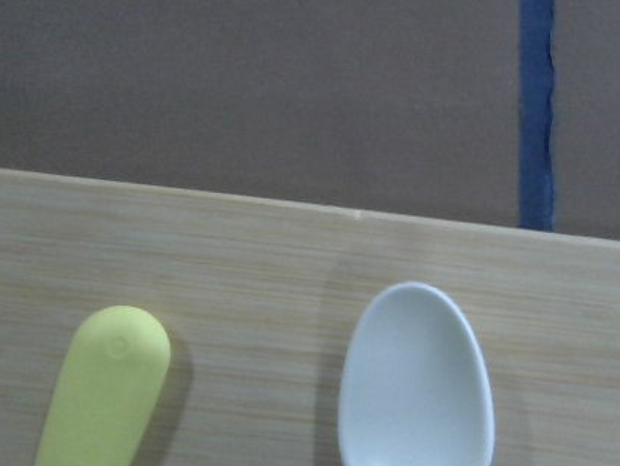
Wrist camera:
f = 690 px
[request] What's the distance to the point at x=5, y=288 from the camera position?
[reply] Close to 17 centimeters.
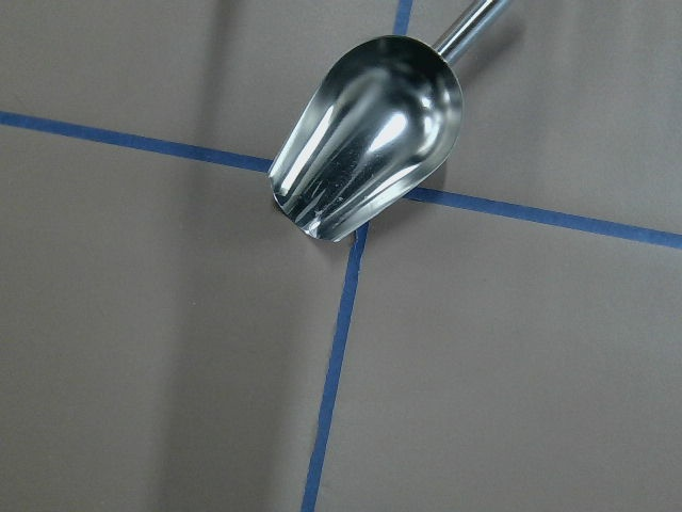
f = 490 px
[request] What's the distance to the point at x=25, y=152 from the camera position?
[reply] Close to 37 centimeters.
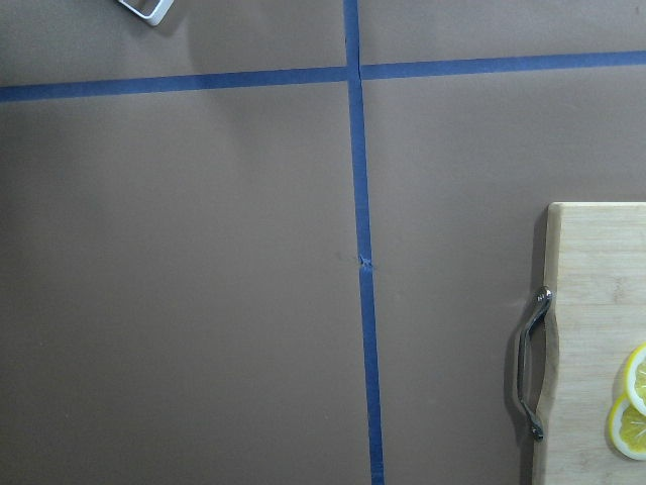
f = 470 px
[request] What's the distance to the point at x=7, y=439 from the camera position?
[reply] Close to 34 centimeters.
